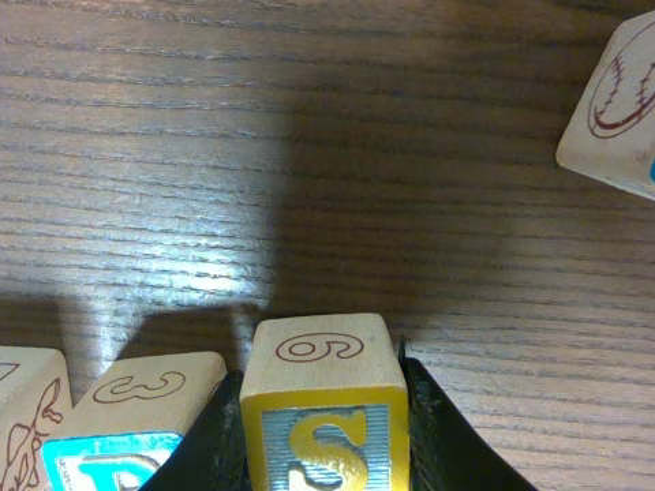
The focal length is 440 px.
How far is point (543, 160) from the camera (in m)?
0.094
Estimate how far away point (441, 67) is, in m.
0.090
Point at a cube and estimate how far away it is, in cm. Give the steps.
Location: (324, 389)
Edge pixels: (242, 407), (407, 401)
Apparent size = sqrt((407 - 242)**2 + (407 - 401)**2) = 165 px
Actual size ~ 3.0 cm
Distance = focal length * actual size / apparent size = 440 * 3.0 / 165 = 8.0 cm
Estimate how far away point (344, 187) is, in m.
0.097
